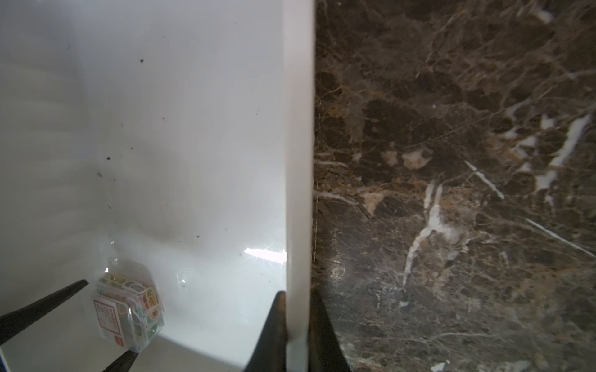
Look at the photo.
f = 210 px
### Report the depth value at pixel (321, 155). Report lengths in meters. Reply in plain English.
The distance from the camera to pixel (321, 155) is 0.142 meters.

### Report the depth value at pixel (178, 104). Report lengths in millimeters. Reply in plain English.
Relative to the camera, pixel (178, 104) sits at a depth of 139 millimeters.

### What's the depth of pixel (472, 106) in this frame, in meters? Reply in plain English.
Looking through the camera, pixel (472, 106) is about 0.117 meters away.

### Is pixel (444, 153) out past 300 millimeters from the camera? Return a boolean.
false

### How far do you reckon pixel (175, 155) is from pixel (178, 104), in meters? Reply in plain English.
The Euclidean distance from pixel (175, 155) to pixel (178, 104) measures 0.033 meters.

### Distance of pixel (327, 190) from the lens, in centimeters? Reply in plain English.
Relative to the camera, pixel (327, 190) sits at a depth of 14.6 centimeters.

